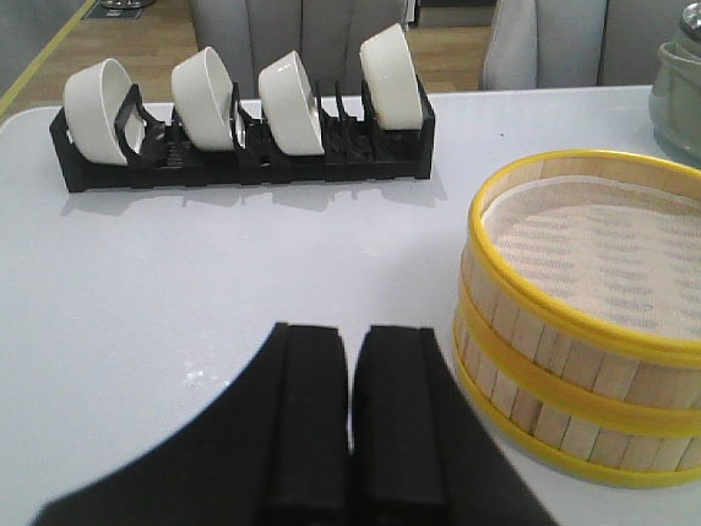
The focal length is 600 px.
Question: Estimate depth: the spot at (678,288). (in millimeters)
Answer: approximately 413 millimeters

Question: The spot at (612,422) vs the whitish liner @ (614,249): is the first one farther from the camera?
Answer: no

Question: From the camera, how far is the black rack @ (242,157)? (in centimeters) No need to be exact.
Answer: approximately 66 centimeters

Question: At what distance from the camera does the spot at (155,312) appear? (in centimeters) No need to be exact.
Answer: approximately 52 centimeters

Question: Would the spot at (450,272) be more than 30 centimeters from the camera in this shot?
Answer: yes

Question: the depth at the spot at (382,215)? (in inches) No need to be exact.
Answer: approximately 25 inches

